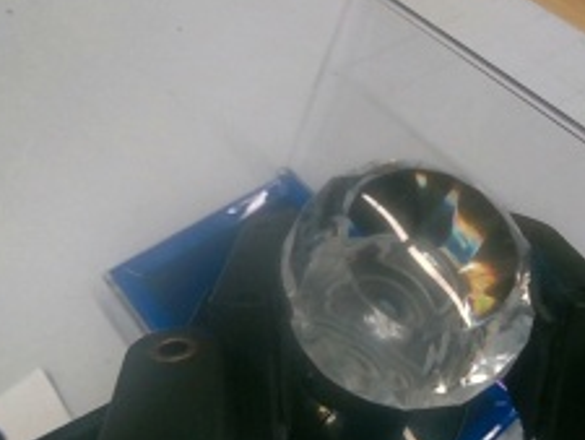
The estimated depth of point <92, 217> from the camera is 24.9 centimetres.
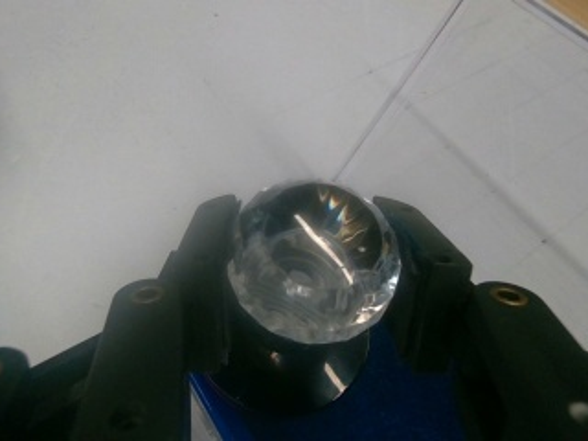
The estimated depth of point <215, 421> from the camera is 9.7 centimetres.
